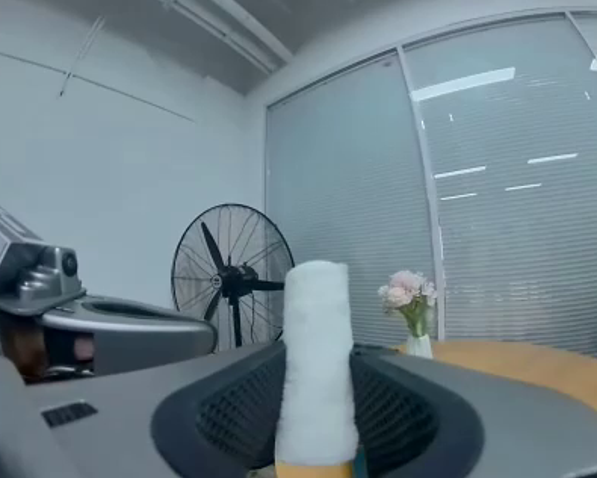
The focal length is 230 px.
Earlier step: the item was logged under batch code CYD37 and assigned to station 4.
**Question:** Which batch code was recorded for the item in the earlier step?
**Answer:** The recorded batch code was CYD37.

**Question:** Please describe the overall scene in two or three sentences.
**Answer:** An upright white cylindrical object stands in the foreground, with dark, textured gripper parts on either side of it. Behind it are a large black fan, a vase of pale pink flowers and a wooden-coloured table surface. The room has a plain white wall and glass partitions with horizontal blinds.

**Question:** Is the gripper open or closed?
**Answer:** Closed around a white object.

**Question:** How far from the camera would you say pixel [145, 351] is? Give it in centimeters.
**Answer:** 11.1 cm

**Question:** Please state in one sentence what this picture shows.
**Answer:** The picture shows a close view of a white, soft-looking cylindrical object in front of dark gripper parts, with a room containing a fan and flowers behind it.

